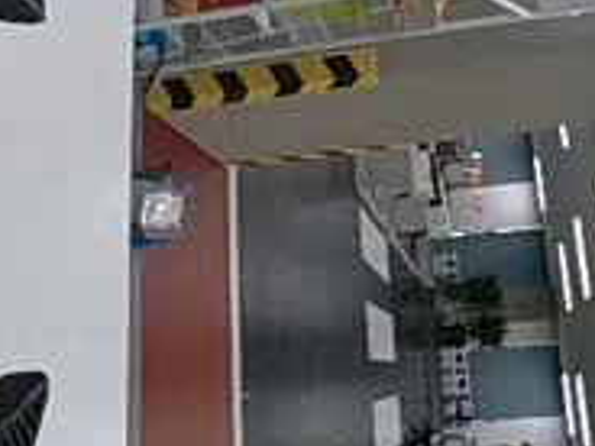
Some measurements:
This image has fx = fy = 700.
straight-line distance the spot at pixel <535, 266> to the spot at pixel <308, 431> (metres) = 6.8
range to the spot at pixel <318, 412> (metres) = 4.5
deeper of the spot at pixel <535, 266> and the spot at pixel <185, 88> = spot at pixel <535, 266>
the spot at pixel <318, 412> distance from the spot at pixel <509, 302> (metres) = 6.4
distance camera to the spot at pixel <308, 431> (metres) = 4.2
